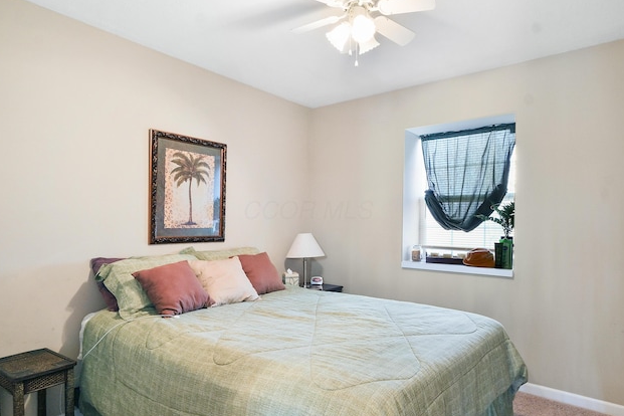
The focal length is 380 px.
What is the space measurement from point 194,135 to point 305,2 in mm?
1472

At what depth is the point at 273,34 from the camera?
106 inches

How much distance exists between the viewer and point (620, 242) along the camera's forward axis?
2.67 meters

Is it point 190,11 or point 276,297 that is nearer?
point 190,11

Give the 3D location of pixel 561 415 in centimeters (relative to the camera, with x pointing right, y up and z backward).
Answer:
(171, -142, -264)

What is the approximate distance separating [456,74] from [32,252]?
11.3 feet

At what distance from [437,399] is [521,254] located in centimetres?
196

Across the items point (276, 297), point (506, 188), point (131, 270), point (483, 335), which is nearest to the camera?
point (483, 335)

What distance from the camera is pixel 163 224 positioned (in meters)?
2.99

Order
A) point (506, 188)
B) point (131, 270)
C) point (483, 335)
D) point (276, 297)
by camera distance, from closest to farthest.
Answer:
point (483, 335) → point (131, 270) → point (276, 297) → point (506, 188)

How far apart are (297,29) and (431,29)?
95 cm

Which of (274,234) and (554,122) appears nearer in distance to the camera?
(554,122)

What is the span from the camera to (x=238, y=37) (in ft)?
9.02

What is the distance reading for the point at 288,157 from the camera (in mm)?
4199

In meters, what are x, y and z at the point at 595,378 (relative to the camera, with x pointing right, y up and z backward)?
(2.00, -1.20, -2.73)

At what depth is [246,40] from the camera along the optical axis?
2.79m

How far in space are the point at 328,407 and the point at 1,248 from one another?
6.83ft

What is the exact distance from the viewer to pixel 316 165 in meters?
4.39

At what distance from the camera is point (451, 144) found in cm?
385

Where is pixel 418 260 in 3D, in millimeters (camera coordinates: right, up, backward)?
(1048, -519, -3793)

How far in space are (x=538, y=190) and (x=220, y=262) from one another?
8.21ft

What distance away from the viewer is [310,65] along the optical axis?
322 cm

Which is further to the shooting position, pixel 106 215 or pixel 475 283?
pixel 475 283
